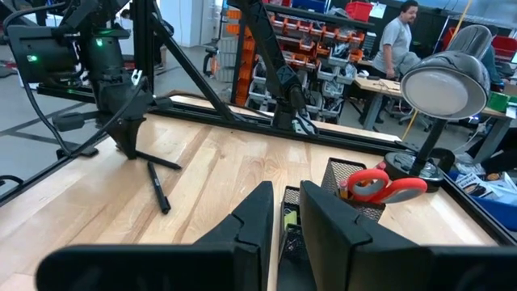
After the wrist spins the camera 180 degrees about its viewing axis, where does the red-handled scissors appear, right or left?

left

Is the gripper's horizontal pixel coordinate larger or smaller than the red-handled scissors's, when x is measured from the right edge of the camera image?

larger

